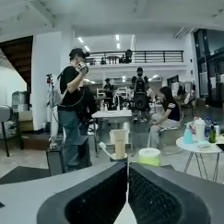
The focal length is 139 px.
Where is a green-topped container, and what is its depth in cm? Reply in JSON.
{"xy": [150, 155], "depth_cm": 54.7}
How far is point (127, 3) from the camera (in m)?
2.438
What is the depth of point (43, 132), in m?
2.949
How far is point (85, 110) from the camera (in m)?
3.437
